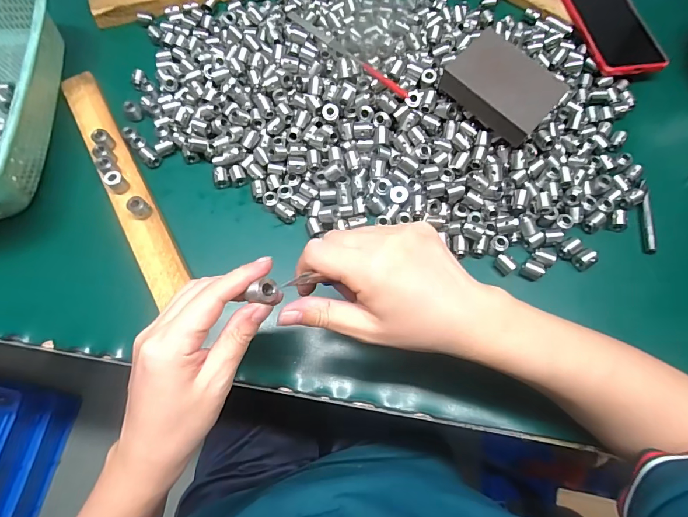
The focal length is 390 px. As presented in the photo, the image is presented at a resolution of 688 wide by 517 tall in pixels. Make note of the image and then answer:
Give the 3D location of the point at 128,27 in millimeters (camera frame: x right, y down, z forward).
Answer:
(-274, -296, 496)

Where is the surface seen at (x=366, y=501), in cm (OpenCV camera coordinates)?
(1.5, 15.5, 25.6)

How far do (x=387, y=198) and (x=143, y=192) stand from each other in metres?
0.24

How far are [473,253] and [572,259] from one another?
94mm

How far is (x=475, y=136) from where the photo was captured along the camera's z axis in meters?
0.38

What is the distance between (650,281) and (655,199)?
0.11 meters

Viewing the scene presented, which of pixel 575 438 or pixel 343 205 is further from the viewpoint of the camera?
pixel 343 205

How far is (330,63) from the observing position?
413mm

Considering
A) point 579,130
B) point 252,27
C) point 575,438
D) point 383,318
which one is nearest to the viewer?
point 383,318

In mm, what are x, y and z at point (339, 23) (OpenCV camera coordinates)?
(-5, -260, 422)

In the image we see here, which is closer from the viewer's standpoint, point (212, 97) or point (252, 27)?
point (212, 97)

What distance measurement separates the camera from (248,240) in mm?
390

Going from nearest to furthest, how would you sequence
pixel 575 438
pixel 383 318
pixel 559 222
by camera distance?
pixel 383 318, pixel 575 438, pixel 559 222

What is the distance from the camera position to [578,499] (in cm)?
42.9

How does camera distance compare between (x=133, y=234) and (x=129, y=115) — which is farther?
(x=129, y=115)

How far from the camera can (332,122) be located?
0.40 meters

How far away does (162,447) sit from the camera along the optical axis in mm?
227

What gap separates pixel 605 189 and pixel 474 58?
186 mm

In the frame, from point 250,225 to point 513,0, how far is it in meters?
0.44

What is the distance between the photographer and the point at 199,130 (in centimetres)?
40.7

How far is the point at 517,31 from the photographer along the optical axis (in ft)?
1.38

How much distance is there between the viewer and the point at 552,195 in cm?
36.7

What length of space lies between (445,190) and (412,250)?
0.15 meters
